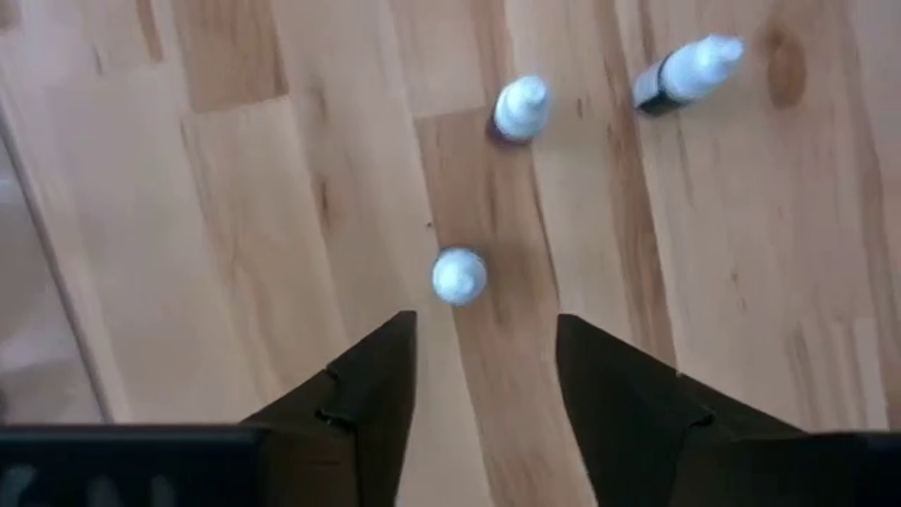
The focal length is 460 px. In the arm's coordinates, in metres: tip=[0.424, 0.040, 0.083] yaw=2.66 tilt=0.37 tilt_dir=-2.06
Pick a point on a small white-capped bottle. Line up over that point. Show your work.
Small white-capped bottle: at (458, 272)
Where the gripper would land: (479, 308)
Offset right in the picture ≈ -0.008 m
Offset up in the picture ≈ 0.015 m
Picture right, in the arm's axes = (cos(yaw), sin(yaw)) = (cos(2.66), sin(2.66)) = (-0.886, 0.463)
Picture up, in the arm's axes = (-sin(yaw), cos(yaw)) = (-0.463, -0.886)
Move = offset right × picture right + offset up × picture up = -0.008 × (-0.886, 0.463) + 0.015 × (-0.463, -0.886) = (0.000, -0.017) m
Goal = tip + move = (0.424, 0.040) + (0.000, -0.017) = (0.424, 0.023) m
Distance to move = √(0.000² + (-0.017)²) = 0.017 m
Lined up before moving (within 0.02 m)? 0.017 < 0.02, so yes
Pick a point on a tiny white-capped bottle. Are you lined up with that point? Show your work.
Tiny white-capped bottle: at (693, 71)
Where the gripper would land: (479, 308)
Offset right in the picture ≈ 0.068 m
Offset up in the picture ≈ 0.079 m
Picture right, in the arm's axes = (cos(yaw), sin(yaw)) = (cos(2.66), sin(2.66)) = (-0.886, 0.463)
Picture up, in the arm's axes = (-sin(yaw), cos(yaw)) = (-0.463, -0.886)
Move = offset right × picture right + offset up × picture up = 0.068 × (-0.886, 0.463) + 0.079 × (-0.463, -0.886) = (-0.097, -0.039) m
Goal = tip + move = (0.424, 0.040) + (-0.097, -0.039) = (0.327, 0.001) m
Distance to move = √((-0.097)² + (-0.039)²) = 0.105 m
Lined up (within 0.02 m)? 0.105 ≥ 0.02, so no
